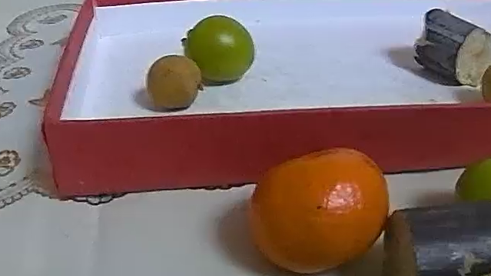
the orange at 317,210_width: 1.7 in
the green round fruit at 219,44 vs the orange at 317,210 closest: The orange
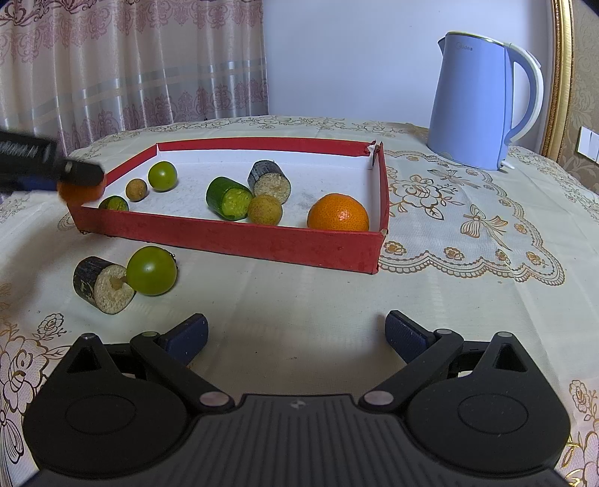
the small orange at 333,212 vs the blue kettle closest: The small orange
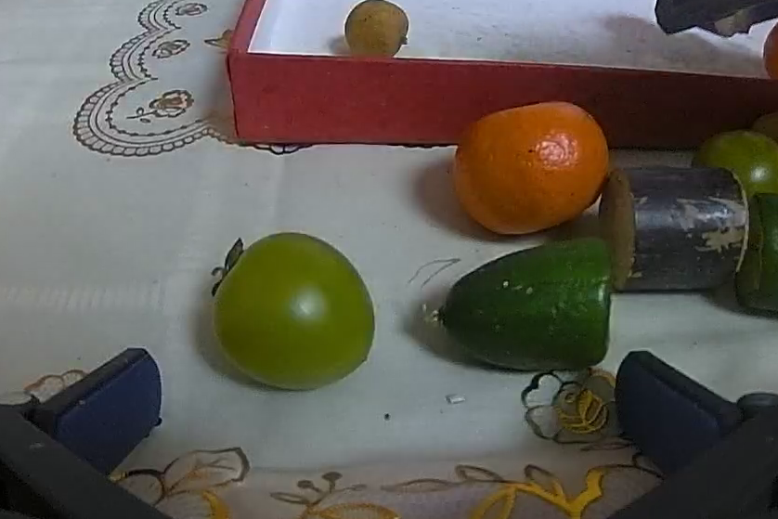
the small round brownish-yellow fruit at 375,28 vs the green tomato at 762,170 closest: The green tomato
